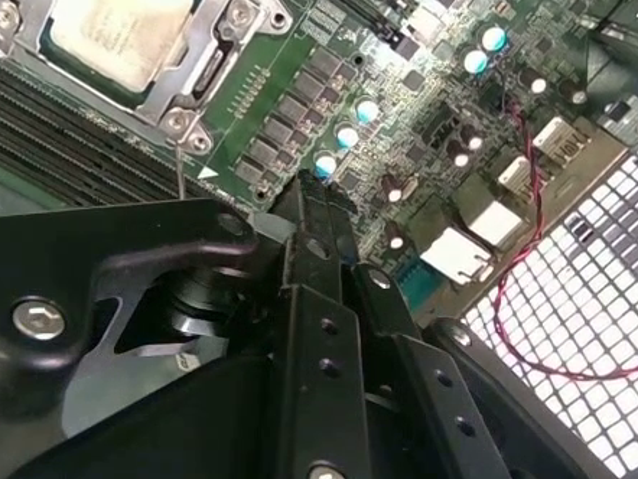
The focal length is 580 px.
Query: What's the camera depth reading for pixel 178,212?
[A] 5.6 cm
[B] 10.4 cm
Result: [B] 10.4 cm
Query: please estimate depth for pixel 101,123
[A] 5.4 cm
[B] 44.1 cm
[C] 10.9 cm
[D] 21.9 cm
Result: [D] 21.9 cm
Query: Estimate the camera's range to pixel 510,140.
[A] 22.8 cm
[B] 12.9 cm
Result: [A] 22.8 cm
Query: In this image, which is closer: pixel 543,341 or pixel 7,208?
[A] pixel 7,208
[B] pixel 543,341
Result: [B] pixel 543,341
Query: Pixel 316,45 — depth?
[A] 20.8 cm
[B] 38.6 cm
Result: [A] 20.8 cm
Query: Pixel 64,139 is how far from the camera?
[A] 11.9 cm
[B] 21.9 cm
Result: [B] 21.9 cm
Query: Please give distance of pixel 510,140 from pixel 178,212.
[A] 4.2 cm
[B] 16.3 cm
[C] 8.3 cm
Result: [B] 16.3 cm
